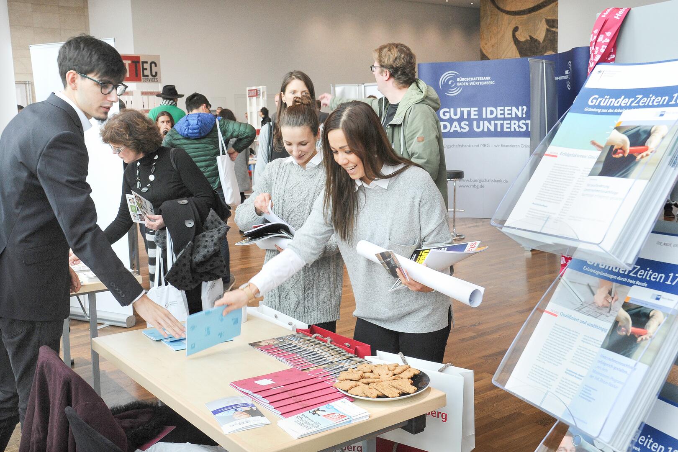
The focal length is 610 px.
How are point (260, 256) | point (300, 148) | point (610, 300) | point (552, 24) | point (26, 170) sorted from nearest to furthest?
point (610, 300)
point (26, 170)
point (300, 148)
point (260, 256)
point (552, 24)

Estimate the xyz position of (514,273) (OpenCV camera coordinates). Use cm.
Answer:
(174, 47, 607)

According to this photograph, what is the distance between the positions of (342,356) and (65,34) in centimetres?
1362

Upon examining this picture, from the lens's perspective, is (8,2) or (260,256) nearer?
(260,256)

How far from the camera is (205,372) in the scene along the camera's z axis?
1.83 metres

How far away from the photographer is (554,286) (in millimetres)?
1523

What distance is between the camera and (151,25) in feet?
42.8

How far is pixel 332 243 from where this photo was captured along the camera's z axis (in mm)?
2395

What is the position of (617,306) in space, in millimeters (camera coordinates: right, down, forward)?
(616, 177, 1354)

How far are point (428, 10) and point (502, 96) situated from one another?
10.9 metres

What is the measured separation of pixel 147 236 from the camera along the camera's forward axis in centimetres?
382

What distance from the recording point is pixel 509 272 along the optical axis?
6.09 m

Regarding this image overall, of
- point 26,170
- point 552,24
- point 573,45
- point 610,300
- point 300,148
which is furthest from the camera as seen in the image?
point 552,24

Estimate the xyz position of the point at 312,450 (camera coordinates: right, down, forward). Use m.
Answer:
(-0.06, 0.51, 1.40)

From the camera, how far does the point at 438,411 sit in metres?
1.74

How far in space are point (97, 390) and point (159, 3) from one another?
40.2ft

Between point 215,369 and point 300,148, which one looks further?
point 300,148

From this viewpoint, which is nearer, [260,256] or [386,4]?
[260,256]

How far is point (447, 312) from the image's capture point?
216 cm

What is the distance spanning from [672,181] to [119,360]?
164cm

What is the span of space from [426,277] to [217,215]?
153 cm

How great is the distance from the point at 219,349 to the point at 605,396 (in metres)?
1.22

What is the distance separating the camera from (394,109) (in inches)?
137
